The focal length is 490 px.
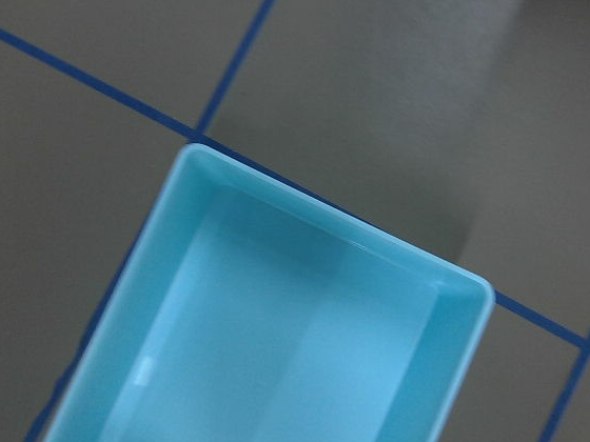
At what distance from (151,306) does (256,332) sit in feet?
0.316

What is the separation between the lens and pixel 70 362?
448 mm

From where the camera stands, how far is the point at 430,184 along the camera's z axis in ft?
1.513

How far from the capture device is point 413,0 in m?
0.471

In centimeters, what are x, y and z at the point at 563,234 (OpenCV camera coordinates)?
(25.4, 1.3, 45.5)

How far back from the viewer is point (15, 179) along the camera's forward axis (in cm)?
46.1

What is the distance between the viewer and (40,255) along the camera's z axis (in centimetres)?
45.5

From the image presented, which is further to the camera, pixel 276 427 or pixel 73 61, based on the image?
pixel 73 61

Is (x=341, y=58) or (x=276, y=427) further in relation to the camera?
(x=341, y=58)

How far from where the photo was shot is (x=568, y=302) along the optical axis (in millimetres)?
450

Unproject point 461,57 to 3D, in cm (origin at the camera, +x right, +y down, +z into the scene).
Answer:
(16.1, -15.8, 46.7)

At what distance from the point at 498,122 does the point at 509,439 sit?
298 mm

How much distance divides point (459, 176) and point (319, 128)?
14.1cm

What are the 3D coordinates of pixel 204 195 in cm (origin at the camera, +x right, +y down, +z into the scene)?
(-8.1, -2.3, 43.9)

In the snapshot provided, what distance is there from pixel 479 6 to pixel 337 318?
1.084ft

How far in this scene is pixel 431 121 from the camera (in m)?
0.465

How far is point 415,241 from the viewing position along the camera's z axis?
45.8 cm

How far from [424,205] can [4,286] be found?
398 mm

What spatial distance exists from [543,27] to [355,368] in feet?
1.227

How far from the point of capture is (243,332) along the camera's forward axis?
0.446m
